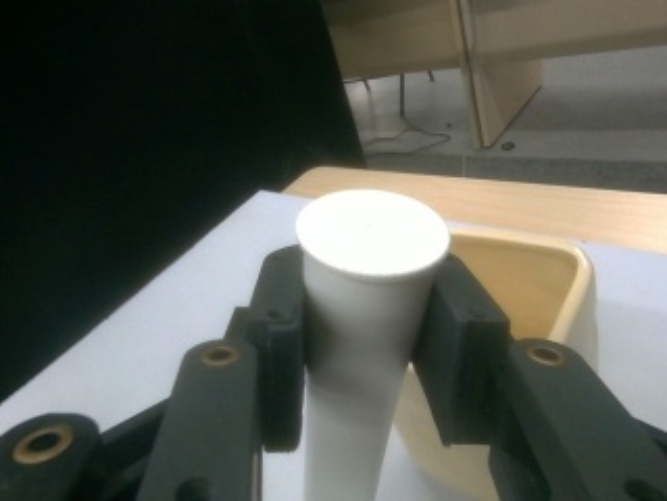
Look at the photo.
Q: Please estimate how far point (107, 30) lies from point (80, 282). Report lengths in mm.
A: 570
Q: Point (557, 69) or point (265, 46): which one is farther away from the camera?
A: point (557, 69)
Q: What's the distance to point (80, 282) from the camera position in mm?
A: 1014
Q: the depth at point (107, 30) in mm?
A: 985
Q: Which has more distance from the camera: point (313, 120) or point (144, 140)?
A: point (313, 120)
Q: What's the range from the camera to point (624, 111) in mm?
A: 1744
